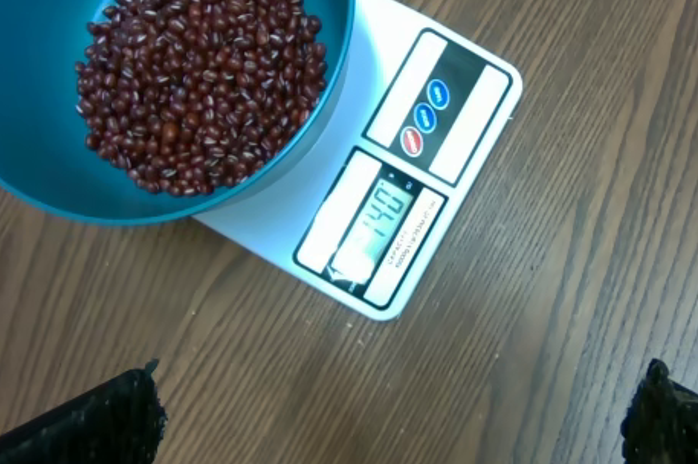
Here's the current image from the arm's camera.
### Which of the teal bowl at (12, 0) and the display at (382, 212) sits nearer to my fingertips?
The display.

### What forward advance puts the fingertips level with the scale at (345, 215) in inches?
About 6.3 in.

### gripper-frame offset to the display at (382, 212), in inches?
0.4 in left, then 1.3 in down, then 6.3 in forward.

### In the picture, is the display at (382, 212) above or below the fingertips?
Above.

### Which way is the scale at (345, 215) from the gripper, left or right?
Left.

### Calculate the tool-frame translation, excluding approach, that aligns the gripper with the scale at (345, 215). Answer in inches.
1.2 in left, then 1.4 in down.

